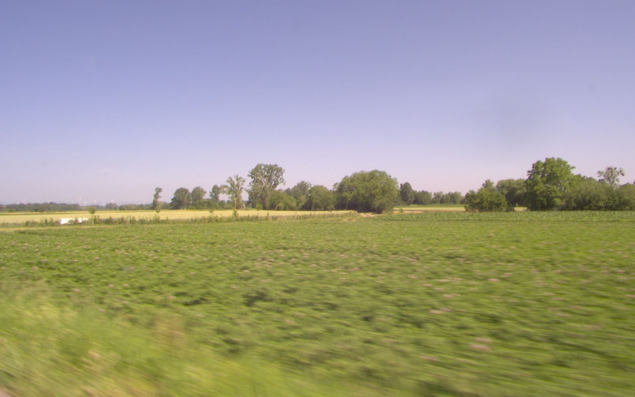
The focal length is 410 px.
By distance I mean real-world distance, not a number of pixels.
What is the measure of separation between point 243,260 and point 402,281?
6.02m

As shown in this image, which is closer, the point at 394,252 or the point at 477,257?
the point at 477,257

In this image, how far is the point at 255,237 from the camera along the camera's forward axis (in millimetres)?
24453

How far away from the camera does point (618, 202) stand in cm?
7010

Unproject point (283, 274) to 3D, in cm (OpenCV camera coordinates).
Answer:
(-79, 172, 952)

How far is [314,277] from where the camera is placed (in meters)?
9.10

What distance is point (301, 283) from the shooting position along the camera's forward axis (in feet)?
30.1

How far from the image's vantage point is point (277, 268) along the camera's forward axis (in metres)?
11.4

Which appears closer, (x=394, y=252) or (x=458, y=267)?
(x=458, y=267)

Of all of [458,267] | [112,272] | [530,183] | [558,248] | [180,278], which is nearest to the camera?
[180,278]

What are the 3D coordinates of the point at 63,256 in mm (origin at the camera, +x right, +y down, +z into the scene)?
(-8735, 1918, 14303)

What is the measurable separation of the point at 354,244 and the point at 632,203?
7301 centimetres

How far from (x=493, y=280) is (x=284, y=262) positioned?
6.54 meters

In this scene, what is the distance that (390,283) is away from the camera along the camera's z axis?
8688 mm

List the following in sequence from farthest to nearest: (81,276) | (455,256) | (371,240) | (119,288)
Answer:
(371,240) > (455,256) > (81,276) > (119,288)

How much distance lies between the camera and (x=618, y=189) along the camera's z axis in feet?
230

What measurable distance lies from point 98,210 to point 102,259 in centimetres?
5356

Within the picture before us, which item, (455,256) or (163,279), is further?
(455,256)

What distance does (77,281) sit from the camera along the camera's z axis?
30.0ft

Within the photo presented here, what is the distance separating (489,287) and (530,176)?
263 ft

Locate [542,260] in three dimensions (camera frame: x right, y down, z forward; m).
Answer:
(7.72, 2.05, 13.58)

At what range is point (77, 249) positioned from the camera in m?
16.2

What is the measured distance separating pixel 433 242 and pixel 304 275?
1370cm
